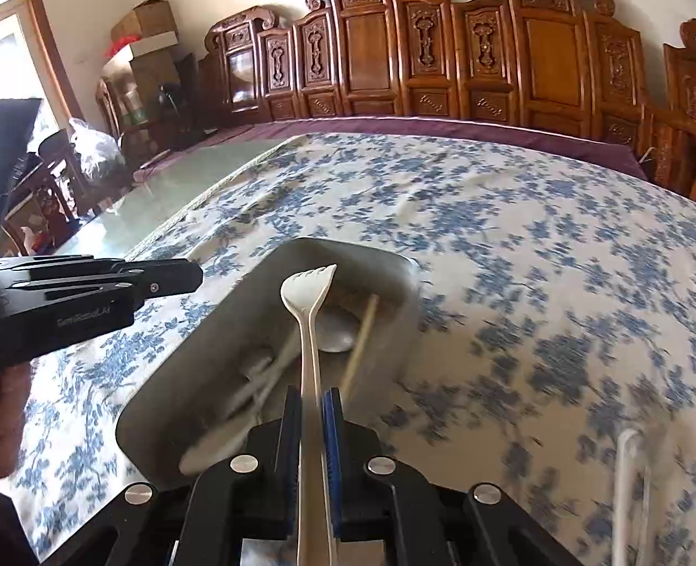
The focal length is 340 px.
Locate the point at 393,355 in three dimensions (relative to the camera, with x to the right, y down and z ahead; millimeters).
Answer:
(28, 43, 201)

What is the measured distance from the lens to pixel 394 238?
342 mm

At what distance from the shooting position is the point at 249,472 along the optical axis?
0.228 ft

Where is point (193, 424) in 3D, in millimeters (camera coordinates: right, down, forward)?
(-109, 100, 209)

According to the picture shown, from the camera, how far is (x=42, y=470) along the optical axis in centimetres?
17.7

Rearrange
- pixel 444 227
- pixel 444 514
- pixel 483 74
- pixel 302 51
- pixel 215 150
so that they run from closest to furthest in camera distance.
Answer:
pixel 444 514
pixel 444 227
pixel 215 150
pixel 483 74
pixel 302 51

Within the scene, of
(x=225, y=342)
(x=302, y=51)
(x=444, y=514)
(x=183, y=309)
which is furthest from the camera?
(x=302, y=51)

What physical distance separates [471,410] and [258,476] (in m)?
0.162

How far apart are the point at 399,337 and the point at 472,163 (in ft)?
1.257

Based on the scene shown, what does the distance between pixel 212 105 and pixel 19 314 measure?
1983mm

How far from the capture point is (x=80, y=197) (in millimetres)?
1129

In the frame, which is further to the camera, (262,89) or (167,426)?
(262,89)

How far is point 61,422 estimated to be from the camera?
218 millimetres

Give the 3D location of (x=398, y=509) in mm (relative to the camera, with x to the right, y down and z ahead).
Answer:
(12, 48, 61)

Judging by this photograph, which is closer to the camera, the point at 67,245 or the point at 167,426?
the point at 167,426

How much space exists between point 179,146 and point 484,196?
1.652m

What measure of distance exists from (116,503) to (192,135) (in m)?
1.919

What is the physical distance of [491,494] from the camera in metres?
0.064

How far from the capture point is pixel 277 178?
1.749 feet

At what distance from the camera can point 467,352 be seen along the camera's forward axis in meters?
0.227

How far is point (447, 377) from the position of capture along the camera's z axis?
0.215 meters

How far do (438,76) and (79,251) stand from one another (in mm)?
1220

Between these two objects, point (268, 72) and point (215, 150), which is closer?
point (215, 150)
